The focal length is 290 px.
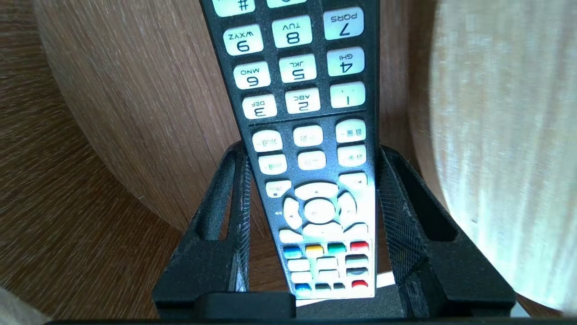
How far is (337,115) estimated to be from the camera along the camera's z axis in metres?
0.097

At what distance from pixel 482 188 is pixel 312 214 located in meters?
0.082

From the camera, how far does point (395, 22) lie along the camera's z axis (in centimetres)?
18.6

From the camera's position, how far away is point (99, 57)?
7.36 inches

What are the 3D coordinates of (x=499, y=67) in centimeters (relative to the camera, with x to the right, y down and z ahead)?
(8.0, -3.7, 10.9)

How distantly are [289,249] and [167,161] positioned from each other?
5.52 inches

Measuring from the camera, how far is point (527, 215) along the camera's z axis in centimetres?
14.1

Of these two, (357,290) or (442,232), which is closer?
(442,232)

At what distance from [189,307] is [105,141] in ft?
0.640

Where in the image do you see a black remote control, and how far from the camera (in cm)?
[306, 112], 9.7 cm

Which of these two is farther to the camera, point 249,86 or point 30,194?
point 30,194

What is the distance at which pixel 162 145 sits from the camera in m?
0.216

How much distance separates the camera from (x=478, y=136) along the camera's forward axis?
0.121 m

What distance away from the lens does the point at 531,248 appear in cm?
15.0

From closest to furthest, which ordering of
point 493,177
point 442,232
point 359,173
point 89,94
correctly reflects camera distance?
point 442,232 < point 359,173 < point 493,177 < point 89,94

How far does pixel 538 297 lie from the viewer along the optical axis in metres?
0.167

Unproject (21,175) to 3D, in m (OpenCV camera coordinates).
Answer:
(-0.146, 0.006, 0.156)

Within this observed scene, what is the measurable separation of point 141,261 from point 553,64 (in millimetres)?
251
